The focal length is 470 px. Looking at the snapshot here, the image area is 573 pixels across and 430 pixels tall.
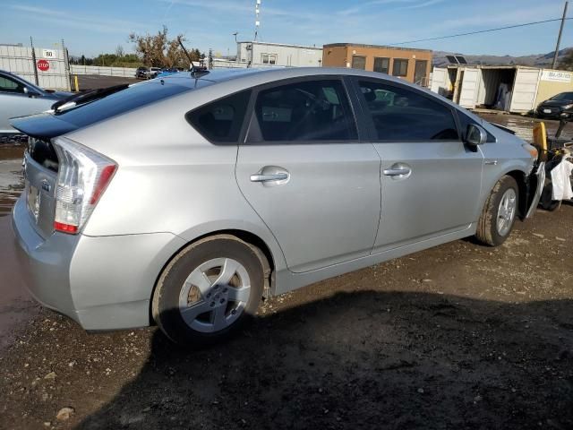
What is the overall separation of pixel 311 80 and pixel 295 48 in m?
34.5

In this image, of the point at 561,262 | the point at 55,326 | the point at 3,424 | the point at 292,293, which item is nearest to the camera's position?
the point at 3,424

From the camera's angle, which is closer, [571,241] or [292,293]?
[292,293]

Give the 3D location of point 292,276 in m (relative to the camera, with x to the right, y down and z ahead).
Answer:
(0.04, 0.41, 3.10)

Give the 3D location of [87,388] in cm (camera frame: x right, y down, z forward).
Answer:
(-108, 94, 253)

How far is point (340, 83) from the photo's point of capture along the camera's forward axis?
329 cm

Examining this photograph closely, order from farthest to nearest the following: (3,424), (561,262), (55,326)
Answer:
(561,262), (55,326), (3,424)

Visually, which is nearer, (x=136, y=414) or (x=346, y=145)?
(x=136, y=414)

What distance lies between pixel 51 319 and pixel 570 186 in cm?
599

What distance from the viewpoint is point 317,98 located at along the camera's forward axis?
3180 millimetres

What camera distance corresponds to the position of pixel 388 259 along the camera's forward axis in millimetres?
3658

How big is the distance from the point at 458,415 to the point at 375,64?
36161mm

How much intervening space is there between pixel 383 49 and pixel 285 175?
36229mm

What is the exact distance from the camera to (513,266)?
4359 millimetres

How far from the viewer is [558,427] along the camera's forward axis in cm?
231

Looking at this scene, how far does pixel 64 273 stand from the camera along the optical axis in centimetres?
234

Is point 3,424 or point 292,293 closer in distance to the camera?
point 3,424

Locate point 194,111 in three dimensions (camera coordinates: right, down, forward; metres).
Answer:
(-0.52, -0.59, 2.66)

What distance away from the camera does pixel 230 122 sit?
9.08 ft

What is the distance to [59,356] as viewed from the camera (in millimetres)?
2789

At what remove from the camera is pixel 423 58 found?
37812 millimetres

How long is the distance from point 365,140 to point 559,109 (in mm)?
24448

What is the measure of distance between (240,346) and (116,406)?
2.66ft
